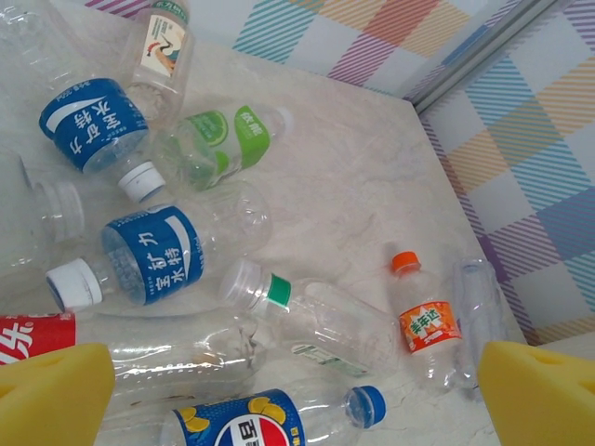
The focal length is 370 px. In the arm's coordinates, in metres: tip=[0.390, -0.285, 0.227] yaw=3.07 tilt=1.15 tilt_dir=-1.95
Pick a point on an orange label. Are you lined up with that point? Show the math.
Orange label: at (429, 324)
Where the gripper would land if lowered straight down: (129, 424)
Offset right in the image ≈ 0.269 m
Offset up in the image ≈ 0.103 m
Image right, in the arm's axes = (cos(yaw), sin(yaw)) = (cos(3.07), sin(3.07)) = (-0.997, 0.072)
Image up, in the arm's axes = (-sin(yaw), cos(yaw)) = (-0.072, -0.997)
Move = offset right * image right + offset up * image up = 0.269 * (-0.997, 0.072) + 0.103 * (-0.072, -0.997) = (-0.276, -0.083) m
Goal = tip + move = (0.390, -0.285) + (-0.276, -0.083) = (0.114, -0.368) m
Length of the move = sqrt((-0.276)^2 + (-0.083)^2) = 0.288 m
Lined up (within 0.02 m)? 0.288 >= 0.02, so no
